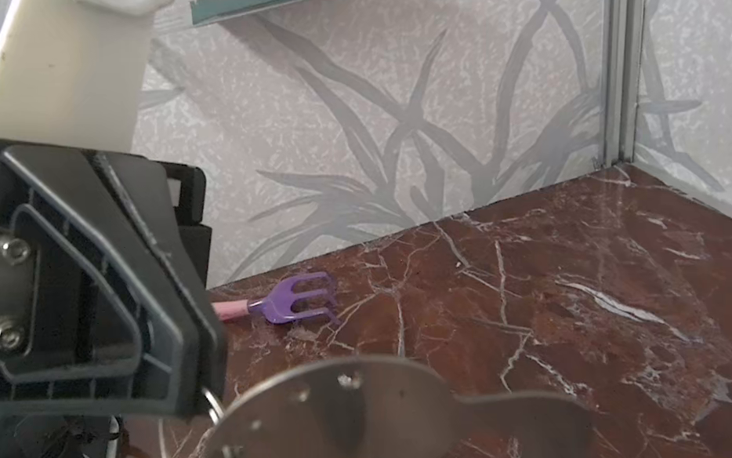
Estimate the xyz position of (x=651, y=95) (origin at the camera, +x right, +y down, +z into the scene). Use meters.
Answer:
(0.367, -0.172, 0.797)

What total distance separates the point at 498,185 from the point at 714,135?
0.253 meters

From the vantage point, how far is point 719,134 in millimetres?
724

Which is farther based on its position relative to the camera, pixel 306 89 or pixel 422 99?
pixel 422 99

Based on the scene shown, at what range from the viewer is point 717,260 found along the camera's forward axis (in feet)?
2.101

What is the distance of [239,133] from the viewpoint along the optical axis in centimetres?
69.2

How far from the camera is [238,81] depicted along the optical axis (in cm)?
66.2

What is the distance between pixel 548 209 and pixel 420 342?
27.7cm

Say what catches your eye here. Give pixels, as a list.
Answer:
- keyring (414,445)

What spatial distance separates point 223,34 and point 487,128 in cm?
39.9

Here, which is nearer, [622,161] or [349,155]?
[349,155]

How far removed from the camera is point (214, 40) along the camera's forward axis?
62.9cm

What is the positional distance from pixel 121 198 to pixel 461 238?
2.063 ft

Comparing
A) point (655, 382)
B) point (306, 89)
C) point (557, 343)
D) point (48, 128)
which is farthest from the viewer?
point (306, 89)

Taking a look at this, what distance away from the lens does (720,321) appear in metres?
0.575

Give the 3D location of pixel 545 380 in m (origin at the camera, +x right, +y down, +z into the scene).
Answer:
(0.152, 0.125, 0.536)

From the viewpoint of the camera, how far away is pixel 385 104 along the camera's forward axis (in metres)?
0.743

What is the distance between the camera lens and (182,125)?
2.171 feet
